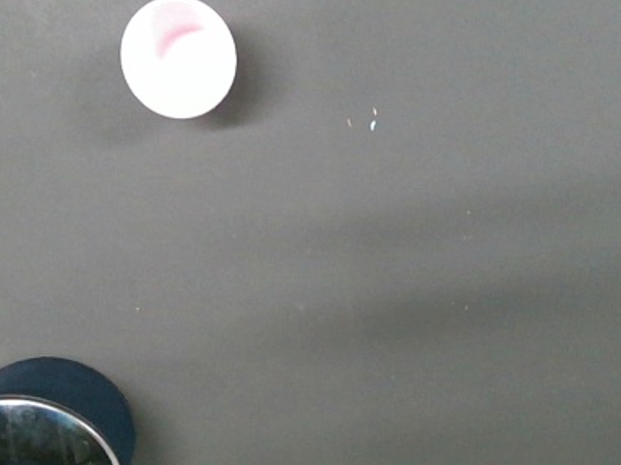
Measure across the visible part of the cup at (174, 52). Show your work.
Physical size ~ 7.7 cm
Opposite edges: (135, 13), (221, 99)
Apparent size = sqrt((221 - 135)**2 + (99 - 13)**2) = 122 px
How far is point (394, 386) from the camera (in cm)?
58.3
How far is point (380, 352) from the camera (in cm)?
57.2
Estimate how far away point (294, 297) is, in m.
0.555
